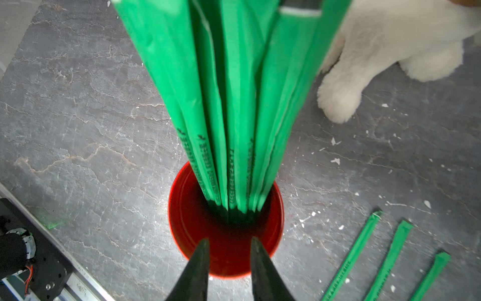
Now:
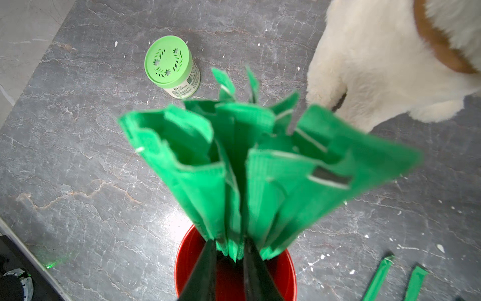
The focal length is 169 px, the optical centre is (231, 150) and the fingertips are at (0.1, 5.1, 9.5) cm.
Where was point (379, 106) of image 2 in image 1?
[376, 52]
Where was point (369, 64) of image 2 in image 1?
[368, 5]
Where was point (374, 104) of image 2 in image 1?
[371, 50]
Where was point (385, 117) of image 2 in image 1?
[382, 65]
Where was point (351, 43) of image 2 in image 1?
out of view
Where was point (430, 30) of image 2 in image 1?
out of view
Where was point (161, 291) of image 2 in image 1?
[158, 247]
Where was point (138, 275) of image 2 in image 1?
[136, 233]
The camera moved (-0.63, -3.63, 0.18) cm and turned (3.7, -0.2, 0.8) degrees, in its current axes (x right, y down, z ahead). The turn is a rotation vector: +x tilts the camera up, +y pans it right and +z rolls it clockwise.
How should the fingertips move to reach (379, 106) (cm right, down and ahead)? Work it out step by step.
Match in image 1: (376, 52)
Lens distortion: small, but non-square pixels can throw off triangulation
Depth: about 15.5 cm
Right of the camera: about 13.7 cm
Down from the camera: about -3.8 cm
From the fingertips = (right, down, depth) - fingertips = (13.7, -3.8, 15.5) - (0.1, 5.1, 9.5) = (13.6, -8.9, 6.0) cm
If I closed now, would that point be between the fingertips? no
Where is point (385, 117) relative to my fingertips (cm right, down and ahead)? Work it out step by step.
Match in image 1: (382, 65)
Lens distortion: small, but non-square pixels can throw off triangulation
Depth: about 15.9 cm
Right of the camera: about 14.6 cm
Down from the camera: about -3.0 cm
From the fingertips = (right, down, depth) - fingertips = (14.6, -3.0, 15.9) - (0.1, 5.1, 9.5) = (14.5, -8.1, 6.4) cm
If I closed now, would that point be between the fingertips? no
